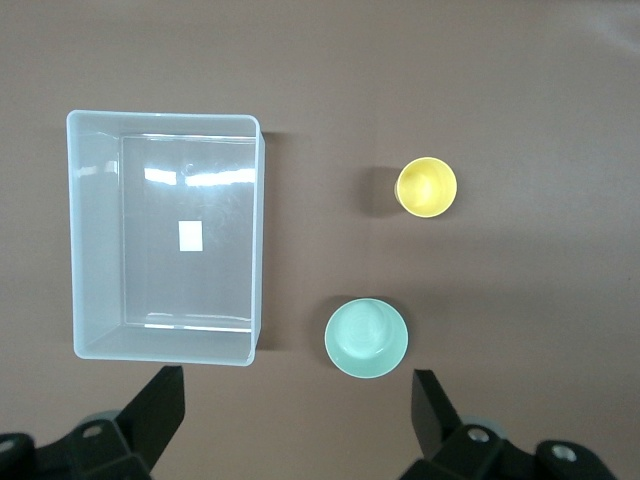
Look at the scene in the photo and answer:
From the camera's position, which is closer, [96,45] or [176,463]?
[96,45]

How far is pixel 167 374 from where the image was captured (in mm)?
140

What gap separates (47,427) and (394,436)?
0.564 meters

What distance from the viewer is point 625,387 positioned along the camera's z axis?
0.606 m

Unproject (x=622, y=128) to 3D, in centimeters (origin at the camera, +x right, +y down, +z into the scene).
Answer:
(44.1, -17.1, 56.6)

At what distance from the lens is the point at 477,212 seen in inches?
22.91

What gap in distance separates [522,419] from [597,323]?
7.52 inches

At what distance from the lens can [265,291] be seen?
1.967 ft

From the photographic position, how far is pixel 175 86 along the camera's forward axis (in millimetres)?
569

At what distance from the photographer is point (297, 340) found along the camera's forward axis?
0.607 metres

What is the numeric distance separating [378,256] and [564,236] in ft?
0.930

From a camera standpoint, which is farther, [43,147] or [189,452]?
[189,452]

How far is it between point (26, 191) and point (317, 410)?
22.22 inches

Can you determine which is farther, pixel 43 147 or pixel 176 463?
pixel 176 463

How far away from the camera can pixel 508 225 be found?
22.95 inches

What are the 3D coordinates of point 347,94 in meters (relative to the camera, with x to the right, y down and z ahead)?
(0.036, -0.220, 0.567)

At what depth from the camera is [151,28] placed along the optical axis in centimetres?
56.1
